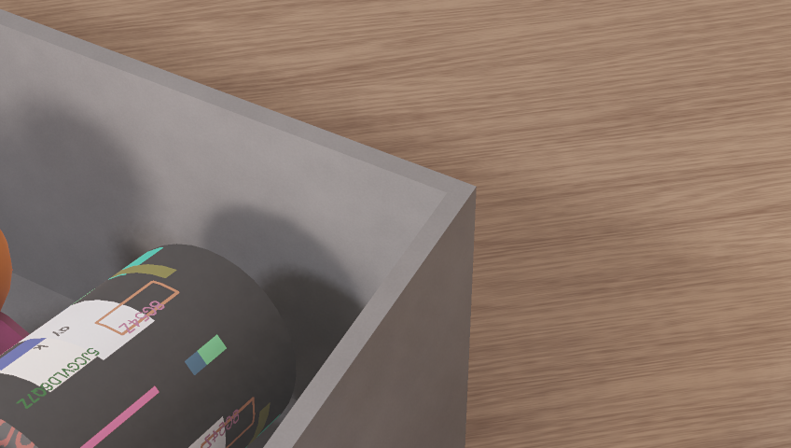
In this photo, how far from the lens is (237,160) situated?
541 millimetres

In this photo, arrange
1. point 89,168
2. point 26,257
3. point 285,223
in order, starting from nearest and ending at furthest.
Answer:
point 285,223 → point 89,168 → point 26,257

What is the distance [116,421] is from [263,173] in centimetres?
12.7

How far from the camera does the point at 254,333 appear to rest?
1.652 feet

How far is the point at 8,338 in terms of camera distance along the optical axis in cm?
55.1

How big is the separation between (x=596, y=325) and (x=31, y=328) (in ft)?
0.866

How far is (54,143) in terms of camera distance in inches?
23.50

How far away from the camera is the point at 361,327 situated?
454 millimetres

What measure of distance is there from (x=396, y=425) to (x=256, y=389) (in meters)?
0.052

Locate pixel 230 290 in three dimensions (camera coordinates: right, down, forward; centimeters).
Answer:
(-5.8, 2.4, 50.6)

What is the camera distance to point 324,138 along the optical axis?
513 millimetres

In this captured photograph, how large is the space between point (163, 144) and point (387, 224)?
0.100 meters

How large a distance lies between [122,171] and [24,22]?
7.1 centimetres

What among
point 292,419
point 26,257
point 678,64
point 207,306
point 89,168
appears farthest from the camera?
point 678,64

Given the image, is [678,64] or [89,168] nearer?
[89,168]

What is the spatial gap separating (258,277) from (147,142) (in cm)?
7.2

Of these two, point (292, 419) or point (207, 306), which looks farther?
point (207, 306)

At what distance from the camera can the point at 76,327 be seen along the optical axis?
47.4 cm

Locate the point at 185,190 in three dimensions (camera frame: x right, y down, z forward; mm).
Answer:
(-84, -13, 572)

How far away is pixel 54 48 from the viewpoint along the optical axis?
0.551m

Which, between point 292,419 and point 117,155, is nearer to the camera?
point 292,419

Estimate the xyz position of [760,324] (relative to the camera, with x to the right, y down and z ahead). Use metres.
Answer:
(0.171, 0.047, 0.670)

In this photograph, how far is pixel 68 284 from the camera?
0.673 metres
